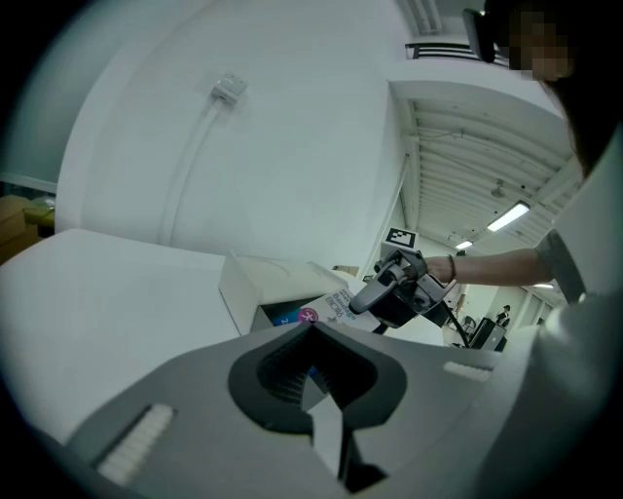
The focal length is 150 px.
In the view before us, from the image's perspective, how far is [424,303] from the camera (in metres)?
0.199

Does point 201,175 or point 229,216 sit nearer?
point 201,175

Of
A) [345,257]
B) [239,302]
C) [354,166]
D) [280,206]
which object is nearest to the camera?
[239,302]

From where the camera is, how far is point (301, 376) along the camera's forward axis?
83 millimetres

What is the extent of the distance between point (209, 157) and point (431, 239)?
20.215 feet

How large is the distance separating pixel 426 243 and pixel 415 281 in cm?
586.0

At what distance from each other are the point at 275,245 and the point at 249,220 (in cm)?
18.4

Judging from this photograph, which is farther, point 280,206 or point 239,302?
point 280,206

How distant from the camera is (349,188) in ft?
3.126

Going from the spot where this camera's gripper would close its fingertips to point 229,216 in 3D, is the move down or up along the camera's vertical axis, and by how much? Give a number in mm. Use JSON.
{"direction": "up", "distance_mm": 164}

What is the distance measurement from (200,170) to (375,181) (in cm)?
131.3

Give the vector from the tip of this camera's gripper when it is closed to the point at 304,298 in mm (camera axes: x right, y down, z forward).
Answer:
(-20, 31, 129)

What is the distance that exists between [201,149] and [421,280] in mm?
614

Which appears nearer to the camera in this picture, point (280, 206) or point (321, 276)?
point (321, 276)

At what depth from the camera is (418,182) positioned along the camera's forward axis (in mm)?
2388

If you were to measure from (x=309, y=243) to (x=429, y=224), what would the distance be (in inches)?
194.11

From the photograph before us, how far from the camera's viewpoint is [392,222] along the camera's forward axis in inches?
122.02

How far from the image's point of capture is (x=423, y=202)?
308.3cm

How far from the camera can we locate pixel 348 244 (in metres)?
1.254

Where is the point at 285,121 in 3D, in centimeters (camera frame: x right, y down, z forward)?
(-9.9, -49.1, 45.8)

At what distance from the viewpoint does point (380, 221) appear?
68.41 inches

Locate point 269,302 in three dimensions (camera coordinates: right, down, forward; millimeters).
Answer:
(-56, 71, 182)

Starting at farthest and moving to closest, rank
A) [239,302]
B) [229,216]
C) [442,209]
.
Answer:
[442,209]
[229,216]
[239,302]

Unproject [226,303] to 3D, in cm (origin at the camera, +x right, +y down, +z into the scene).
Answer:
(-15.4, 10.0, 23.6)

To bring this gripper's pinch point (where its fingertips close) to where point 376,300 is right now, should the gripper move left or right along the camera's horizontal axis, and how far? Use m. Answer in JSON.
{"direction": "right", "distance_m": 0.090}

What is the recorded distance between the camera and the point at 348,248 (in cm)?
130.8

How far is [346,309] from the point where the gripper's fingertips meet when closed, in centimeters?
11.5
